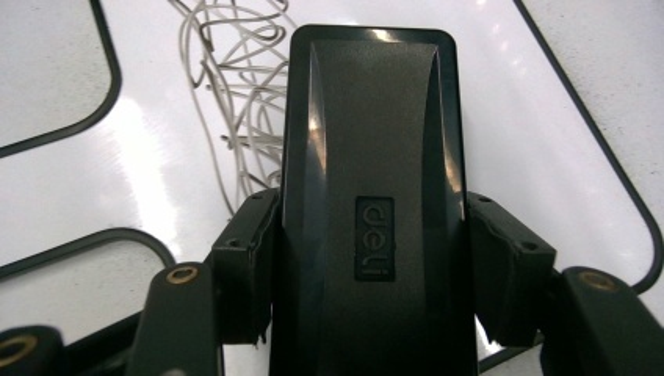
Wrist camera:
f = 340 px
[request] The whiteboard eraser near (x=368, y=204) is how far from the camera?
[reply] roughly 7.6 centimeters
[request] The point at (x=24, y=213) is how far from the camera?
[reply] roughly 10.8 centimeters
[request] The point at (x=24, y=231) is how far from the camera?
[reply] roughly 10.7 centimeters
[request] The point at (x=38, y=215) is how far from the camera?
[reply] roughly 10.8 centimeters
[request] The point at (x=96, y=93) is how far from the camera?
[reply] roughly 12.4 centimeters
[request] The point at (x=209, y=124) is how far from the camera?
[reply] roughly 11.9 centimeters
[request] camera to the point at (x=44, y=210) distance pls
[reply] roughly 10.9 centimeters
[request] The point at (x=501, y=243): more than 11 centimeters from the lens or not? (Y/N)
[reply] N
